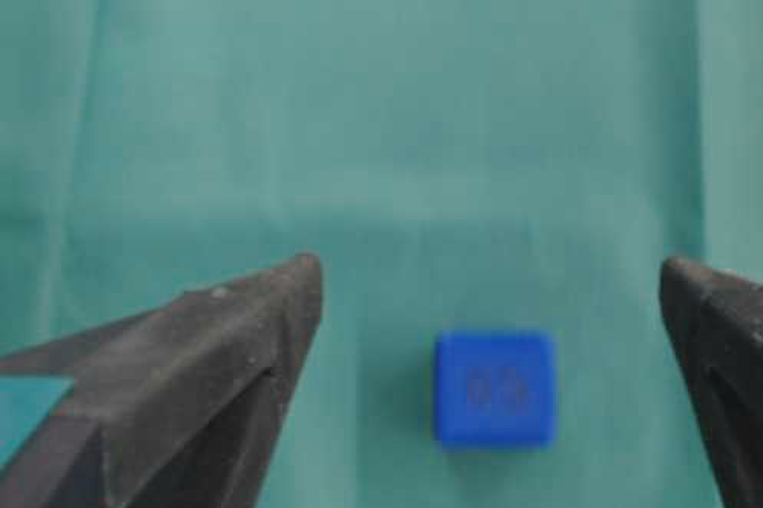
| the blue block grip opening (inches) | 1.6 |
